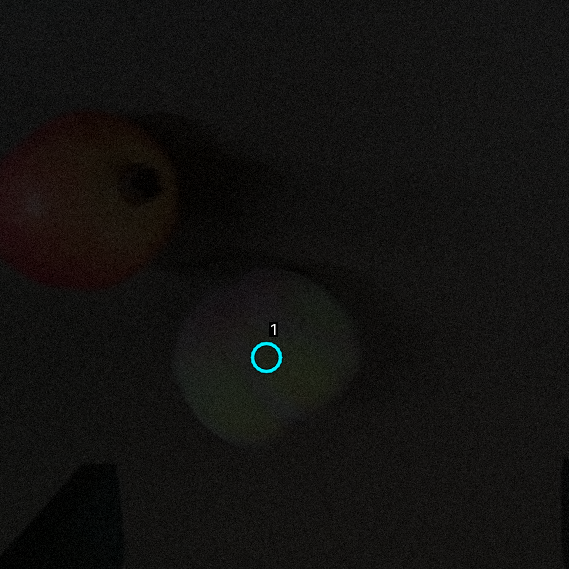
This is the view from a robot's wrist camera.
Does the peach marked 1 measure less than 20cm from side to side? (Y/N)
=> Y
